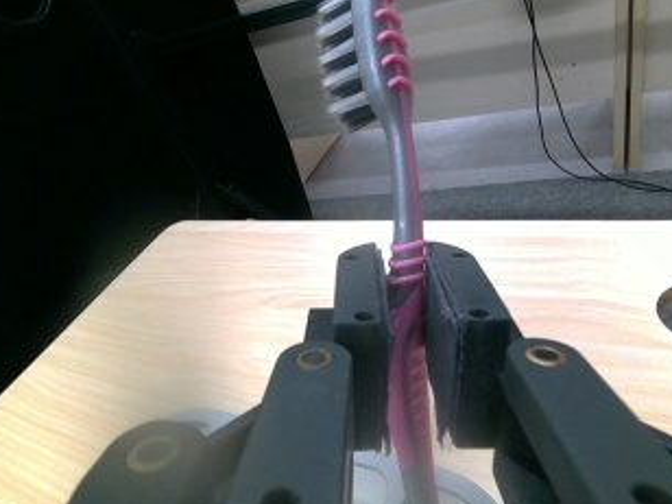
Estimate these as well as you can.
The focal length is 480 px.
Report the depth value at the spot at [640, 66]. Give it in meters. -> It's about 1.175 meters away.
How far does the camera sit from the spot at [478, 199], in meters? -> Its depth is about 1.531 meters.
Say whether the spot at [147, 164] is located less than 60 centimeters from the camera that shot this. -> No.
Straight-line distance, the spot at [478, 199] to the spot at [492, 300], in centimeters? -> That's roughly 152.8 centimeters.
